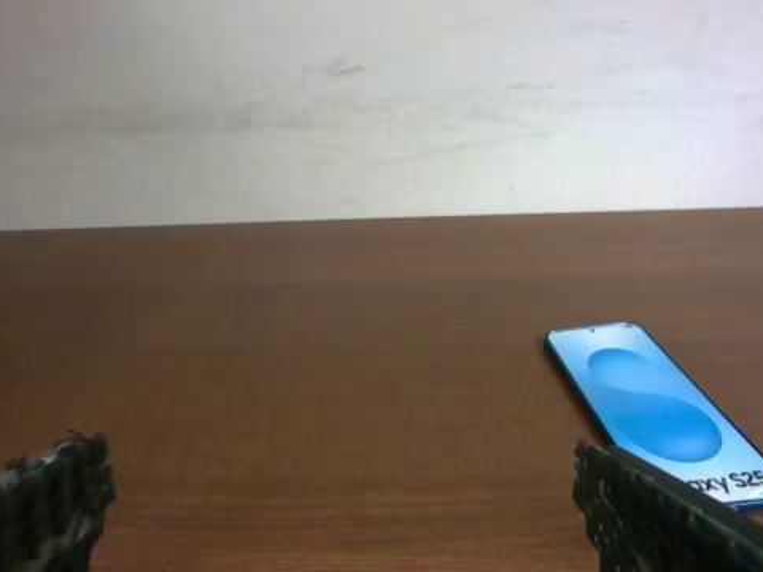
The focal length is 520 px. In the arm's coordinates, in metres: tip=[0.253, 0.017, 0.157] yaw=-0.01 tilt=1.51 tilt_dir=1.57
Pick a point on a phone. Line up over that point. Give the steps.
Phone: pixel (658, 418)
Where the gripper would land: below the picture
Offset right in the picture ≈ 0.174 m
Offset up in the picture ≈ 0.169 m
Picture right, in the arm's axes = (cos(yaw), sin(yaw)) = (cos(-0.01), sin(-0.01)) = (1.000, -0.010)
Picture up, in the arm's axes = (-sin(yaw), cos(yaw)) = (0.010, 1.000)
Move = offset right × picture right + offset up × picture up = 0.174 × (1.000, -0.010) + 0.169 × (0.010, 1.000) = (0.176, 0.167) m
Target = tip + move = (0.253, 0.017) + (0.176, 0.167) = (0.429, 0.184) m
Distance to move = √(0.176² + 0.167²) = 0.243 m
Lined up to begin with (within 0.02 m)? 0.243 ≥ 0.02, so no
